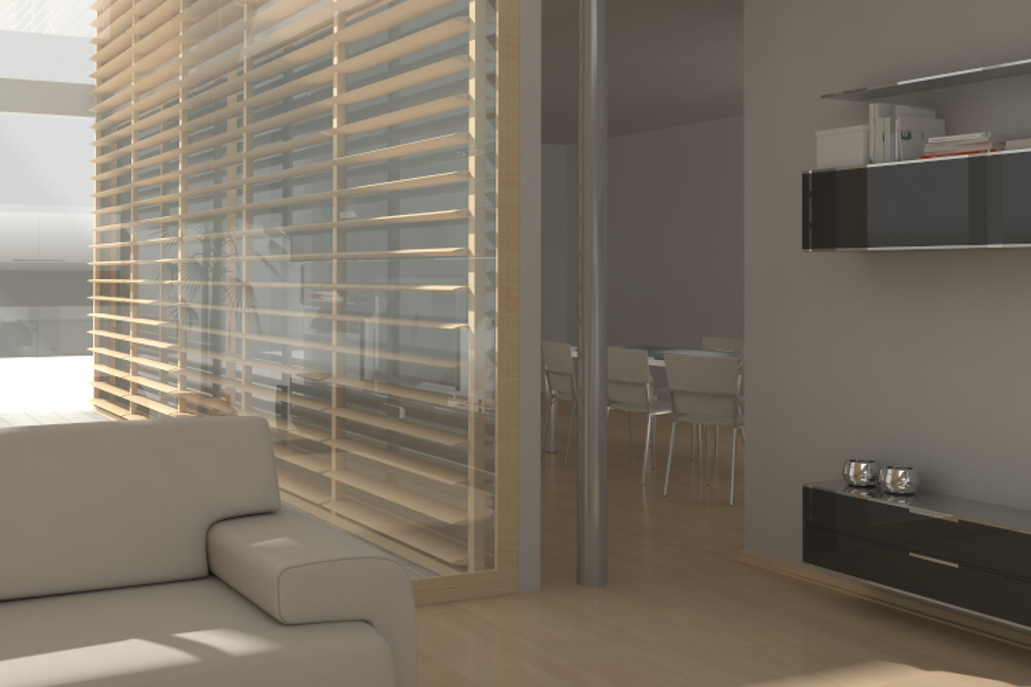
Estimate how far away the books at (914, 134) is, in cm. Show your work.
Edge pixels: (916, 108), (916, 159)
Physical size ≈ 18.2 cm
Size in the image = 159 − 108 = 51 px
Focal length ≈ 1210 px
Depth = focal length × physical size / size in the image = 1210 × 18.2 / 51 = 431.8 cm
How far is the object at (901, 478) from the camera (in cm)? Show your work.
Edge pixels: (878, 480), (919, 480)
Physical size ≈ 15.1 cm
Size in the image = 919 − 878 = 41 px
Depth = focal length × physical size / size in the image = 1210 × 15.1 / 41 = 445.6 cm
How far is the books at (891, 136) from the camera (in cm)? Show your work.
Edge pixels: (890, 102), (890, 161)
Physical size ≈ 21.7 cm
Size in the image = 161 − 102 = 59 px
Depth = focal length × physical size / size in the image = 1210 × 21.7 / 59 = 445.0 cm
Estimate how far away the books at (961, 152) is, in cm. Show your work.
Edge pixels: (923, 153), (1002, 147)
Physical size ≈ 26.8 cm
Size in the image = √((1002 − 923)² + (153 − 147)²) = 79 px
Depth = focal length × physical size / size in the image = 1210 × 26.8 / 79 = 410.5 cm
